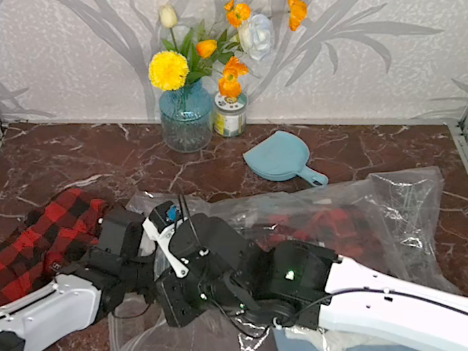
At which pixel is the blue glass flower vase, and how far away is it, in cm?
(188, 127), 111.4 cm
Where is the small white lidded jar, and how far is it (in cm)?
(230, 122), 117.7 cm
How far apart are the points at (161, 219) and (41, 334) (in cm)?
18.8
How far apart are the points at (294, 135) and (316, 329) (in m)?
0.739
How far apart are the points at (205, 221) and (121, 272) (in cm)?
24.7
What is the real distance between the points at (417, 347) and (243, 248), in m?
0.194
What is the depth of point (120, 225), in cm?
70.9
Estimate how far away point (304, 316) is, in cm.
49.5
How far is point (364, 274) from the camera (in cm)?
49.1
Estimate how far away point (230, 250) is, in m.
0.517
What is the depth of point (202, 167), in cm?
115.9
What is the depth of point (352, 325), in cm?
48.3
